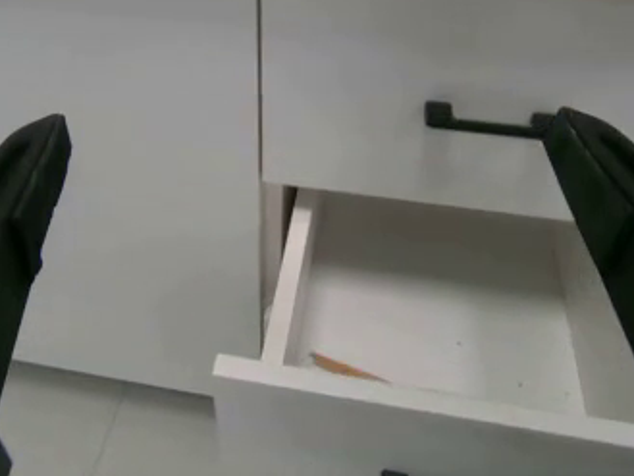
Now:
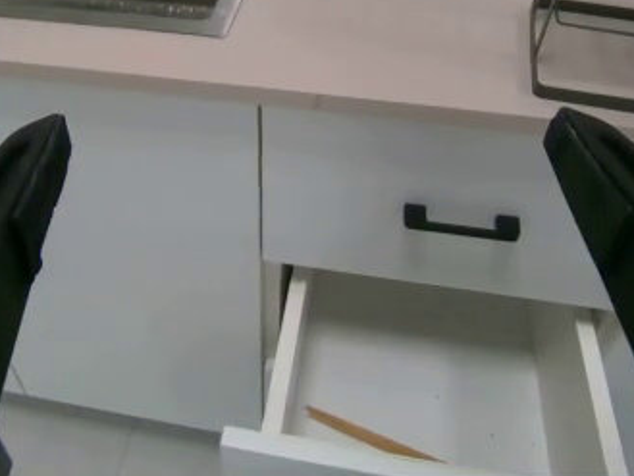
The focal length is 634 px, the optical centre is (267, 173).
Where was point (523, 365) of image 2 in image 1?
[552, 309]
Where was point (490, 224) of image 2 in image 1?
[525, 121]
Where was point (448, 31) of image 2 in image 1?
out of view
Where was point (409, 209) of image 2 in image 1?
[431, 107]
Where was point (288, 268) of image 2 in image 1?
[291, 192]
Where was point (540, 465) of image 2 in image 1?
[576, 413]
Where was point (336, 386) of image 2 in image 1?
[344, 335]
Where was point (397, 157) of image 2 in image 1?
[419, 37]
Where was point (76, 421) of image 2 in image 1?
[61, 388]
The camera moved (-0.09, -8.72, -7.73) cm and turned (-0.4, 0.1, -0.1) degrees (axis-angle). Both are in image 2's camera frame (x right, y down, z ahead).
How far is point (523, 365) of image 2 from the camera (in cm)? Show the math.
In image 1: (552, 309)
Lens distortion: small
Without the rotation = (552, 309) rotated by (0.4, -0.1, 0.1) degrees = (550, 305)
Parallax in y = 305 - 365 = -60 px
Pixels from centre = 305 - 173 = 132 px
Depth = (focal length × move down - pixels from centre × move ahead) / parallax = (634 × (-8.72) - 132 × (-7.73)) / (-60) = (-5528.48 - (-1020.36)) / (-60) = -4508.12 / (-60) = 75.1 cm
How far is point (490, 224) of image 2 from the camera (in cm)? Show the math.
In image 1: (525, 121)
Lens distortion: small
Without the rotation = (525, 121) rotated by (0.4, -0.1, 0.1) degrees = (524, 117)
Parallax in y = 117 - 224 = -107 px
Pixels from centre = 117 - 173 = -56 px
Depth = (focal length × move down - pixels from centre × move ahead) / parallax = (634 × (-8.72) - (-56) × (-7.73)) / (-107) = (-5528.48 - 432.88) / (-107) = -5961.36 / (-107) = 55.7 cm
